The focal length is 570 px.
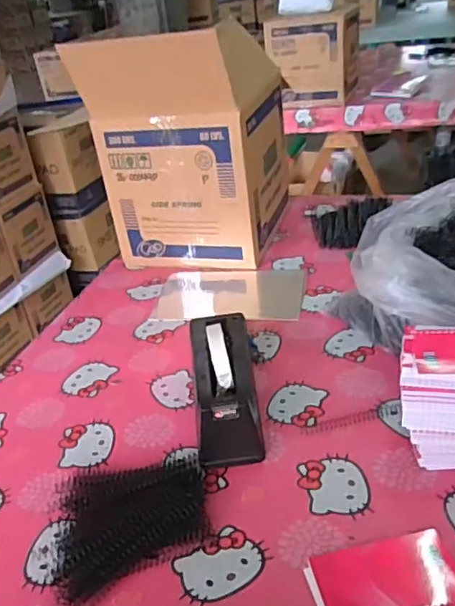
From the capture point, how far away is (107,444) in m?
0.733

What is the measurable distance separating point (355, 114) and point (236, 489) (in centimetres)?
190.1

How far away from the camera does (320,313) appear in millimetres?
935

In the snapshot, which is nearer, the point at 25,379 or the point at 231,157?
the point at 25,379

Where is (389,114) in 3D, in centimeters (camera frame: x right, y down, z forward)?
(60.8, -70.9, 218.1)

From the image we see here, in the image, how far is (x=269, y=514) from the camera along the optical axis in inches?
23.78

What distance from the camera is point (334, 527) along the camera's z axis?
57.9 cm

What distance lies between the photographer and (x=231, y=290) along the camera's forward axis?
1.106m

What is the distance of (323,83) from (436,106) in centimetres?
42.6

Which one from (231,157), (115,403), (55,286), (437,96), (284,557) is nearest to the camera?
(284,557)

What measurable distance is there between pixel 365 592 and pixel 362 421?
0.235 m

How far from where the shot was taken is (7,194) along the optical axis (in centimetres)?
229.5

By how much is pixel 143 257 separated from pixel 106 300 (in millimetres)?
148

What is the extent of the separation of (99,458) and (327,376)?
0.327 m

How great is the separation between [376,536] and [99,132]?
33.16 inches

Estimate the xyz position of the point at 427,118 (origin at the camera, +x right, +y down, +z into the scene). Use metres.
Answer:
(0.747, -0.689, 2.170)

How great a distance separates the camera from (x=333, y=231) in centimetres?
116.9

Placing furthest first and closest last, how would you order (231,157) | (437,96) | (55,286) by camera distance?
(55,286)
(437,96)
(231,157)

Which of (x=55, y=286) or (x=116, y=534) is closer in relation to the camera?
(x=116, y=534)

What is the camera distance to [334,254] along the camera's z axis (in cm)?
111.1

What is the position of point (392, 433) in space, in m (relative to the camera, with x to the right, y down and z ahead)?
(0.200, 0.159, 0.689)

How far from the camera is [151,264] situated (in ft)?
3.887
